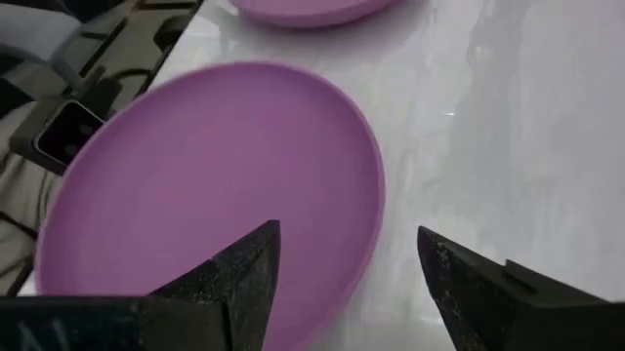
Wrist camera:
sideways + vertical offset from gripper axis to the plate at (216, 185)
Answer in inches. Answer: Left: 3.0 inches, down: 0.9 inches.
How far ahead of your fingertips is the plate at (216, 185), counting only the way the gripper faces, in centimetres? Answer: 10.0 centimetres.
